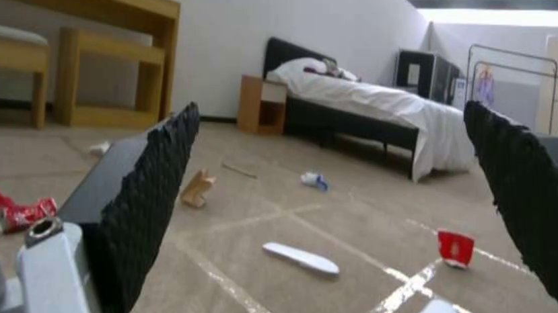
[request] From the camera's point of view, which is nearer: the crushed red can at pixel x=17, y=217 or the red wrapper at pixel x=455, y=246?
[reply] the crushed red can
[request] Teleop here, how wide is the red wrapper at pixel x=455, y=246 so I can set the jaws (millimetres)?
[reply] approx. 131 millimetres
